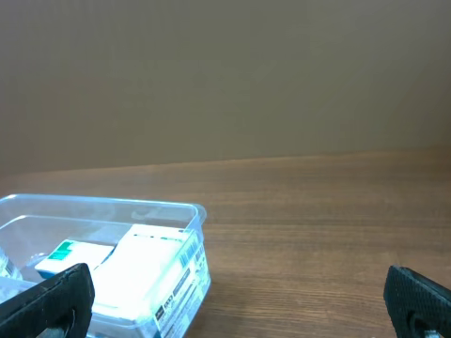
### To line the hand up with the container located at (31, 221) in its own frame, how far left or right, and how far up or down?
left: 297 mm, down: 166 mm

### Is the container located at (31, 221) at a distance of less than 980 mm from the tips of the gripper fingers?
yes

